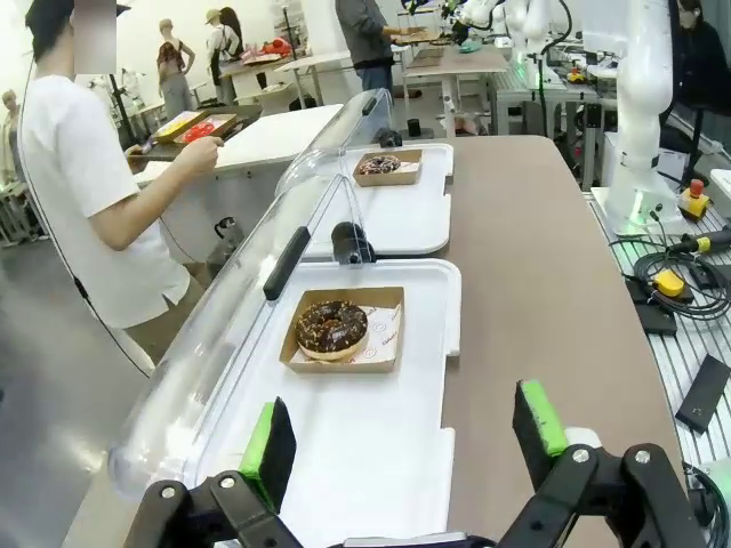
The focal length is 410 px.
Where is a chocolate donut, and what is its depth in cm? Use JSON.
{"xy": [331, 330], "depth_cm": 50.7}
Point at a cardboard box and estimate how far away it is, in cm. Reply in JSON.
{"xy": [369, 297], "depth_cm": 56.8}
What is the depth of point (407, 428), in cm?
41.5
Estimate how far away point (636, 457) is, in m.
0.084
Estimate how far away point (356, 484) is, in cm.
37.3
